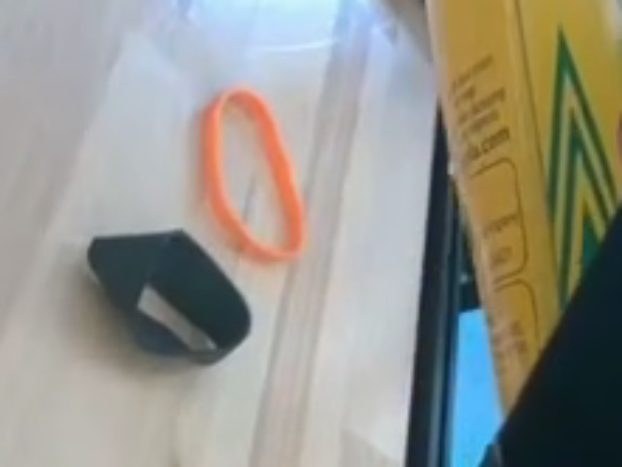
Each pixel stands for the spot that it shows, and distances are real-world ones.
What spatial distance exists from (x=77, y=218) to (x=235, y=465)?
3.63 inches

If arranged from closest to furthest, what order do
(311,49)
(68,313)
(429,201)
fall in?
(68,313), (311,49), (429,201)

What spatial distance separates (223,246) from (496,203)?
0.833 ft

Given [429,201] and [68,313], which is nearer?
[68,313]

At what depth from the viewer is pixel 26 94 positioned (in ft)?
0.951

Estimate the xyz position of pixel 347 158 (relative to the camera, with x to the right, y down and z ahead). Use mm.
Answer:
(19, -34, 430)

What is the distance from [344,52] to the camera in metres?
0.460

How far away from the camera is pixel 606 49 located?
0.294 feet

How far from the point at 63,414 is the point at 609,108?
20.6 centimetres

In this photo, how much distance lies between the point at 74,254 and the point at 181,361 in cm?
4.7

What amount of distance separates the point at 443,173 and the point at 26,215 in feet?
0.929

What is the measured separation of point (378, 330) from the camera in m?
0.404

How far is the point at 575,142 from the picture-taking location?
87 millimetres

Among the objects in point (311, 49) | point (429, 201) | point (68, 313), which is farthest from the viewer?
point (429, 201)

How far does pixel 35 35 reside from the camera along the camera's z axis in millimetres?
300

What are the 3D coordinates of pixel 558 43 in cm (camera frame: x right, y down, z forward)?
(2.4, -1.9, 8.8)

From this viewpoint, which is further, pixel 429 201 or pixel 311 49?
pixel 429 201

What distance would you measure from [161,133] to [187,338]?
0.078 metres

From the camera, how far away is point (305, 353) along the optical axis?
356 millimetres

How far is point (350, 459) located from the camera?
35.8 cm

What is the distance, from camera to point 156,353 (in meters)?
0.289

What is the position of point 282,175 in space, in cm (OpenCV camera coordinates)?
(-0.9, -2.2, 37.7)
